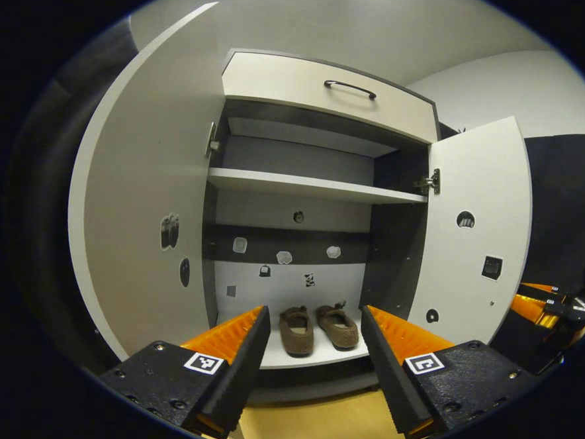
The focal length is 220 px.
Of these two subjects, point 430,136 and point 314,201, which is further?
point 314,201

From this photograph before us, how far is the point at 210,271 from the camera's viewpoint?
0.515 m

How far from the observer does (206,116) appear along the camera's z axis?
0.234 meters

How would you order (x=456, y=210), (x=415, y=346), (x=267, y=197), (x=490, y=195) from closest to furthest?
1. (x=415, y=346)
2. (x=490, y=195)
3. (x=456, y=210)
4. (x=267, y=197)

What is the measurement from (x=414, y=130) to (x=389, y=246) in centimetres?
37.0

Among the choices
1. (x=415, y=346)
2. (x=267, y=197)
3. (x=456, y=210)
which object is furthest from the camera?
(x=267, y=197)

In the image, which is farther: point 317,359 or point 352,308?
point 352,308

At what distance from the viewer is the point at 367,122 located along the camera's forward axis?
1.199 ft

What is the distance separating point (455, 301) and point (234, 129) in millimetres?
705

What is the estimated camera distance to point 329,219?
65.0 centimetres

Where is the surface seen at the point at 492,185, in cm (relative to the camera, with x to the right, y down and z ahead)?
(35.1, -6.9, 24.5)

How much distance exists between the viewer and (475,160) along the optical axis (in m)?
0.278

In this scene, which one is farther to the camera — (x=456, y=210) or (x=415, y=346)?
(x=456, y=210)

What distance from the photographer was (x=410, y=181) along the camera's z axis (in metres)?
0.481

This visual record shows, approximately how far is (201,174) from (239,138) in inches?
13.45

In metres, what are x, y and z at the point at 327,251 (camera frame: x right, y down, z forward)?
(0.110, 0.118, 0.662)

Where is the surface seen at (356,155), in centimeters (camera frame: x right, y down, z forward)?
(20.7, -23.9, 64.6)

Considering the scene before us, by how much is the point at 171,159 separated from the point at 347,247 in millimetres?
613

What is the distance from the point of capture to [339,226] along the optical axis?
660 mm

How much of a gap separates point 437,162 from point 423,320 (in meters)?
0.426

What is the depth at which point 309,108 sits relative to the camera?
0.337m

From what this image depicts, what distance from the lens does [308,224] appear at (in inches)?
25.07

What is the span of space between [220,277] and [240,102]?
0.524m
